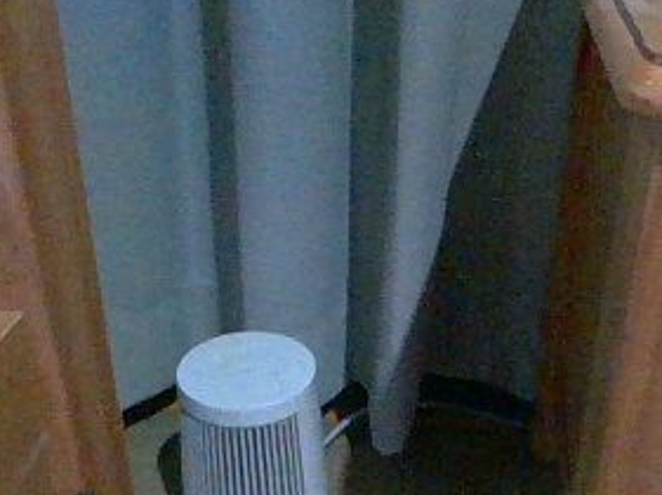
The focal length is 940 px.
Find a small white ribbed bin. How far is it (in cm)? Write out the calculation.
Position in the image: (253, 465)
Opposite edges: (182, 466), (323, 461)
Span in pixels = √((323 − 182)² + (466 − 461)²) = 141 px
Actual span ≈ 11.4 cm
Distance = focal length × actual span ÷ span in pixels = 940 × 11.4 ÷ 141 = 76.0 cm
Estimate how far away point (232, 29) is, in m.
0.719
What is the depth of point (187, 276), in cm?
87.6
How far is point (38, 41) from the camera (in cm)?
36.5
